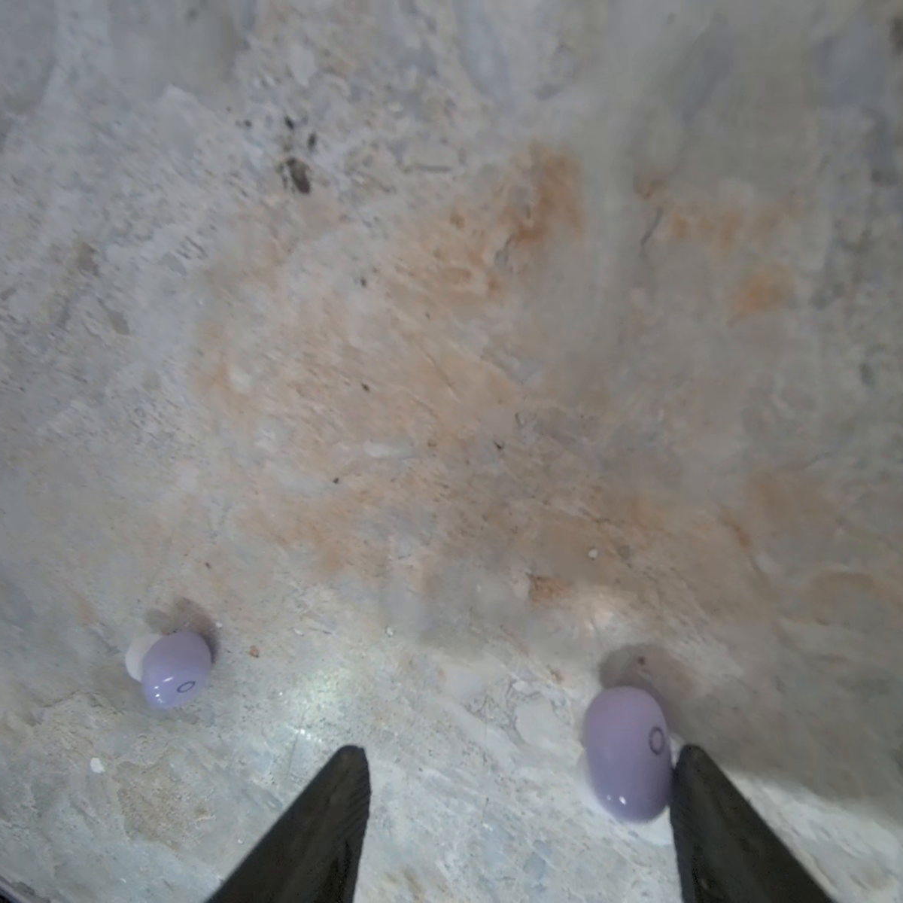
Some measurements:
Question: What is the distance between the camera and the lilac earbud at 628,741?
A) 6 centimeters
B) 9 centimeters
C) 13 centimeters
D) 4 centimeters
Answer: B) 9 centimeters

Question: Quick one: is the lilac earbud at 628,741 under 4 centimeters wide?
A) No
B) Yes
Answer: B) Yes

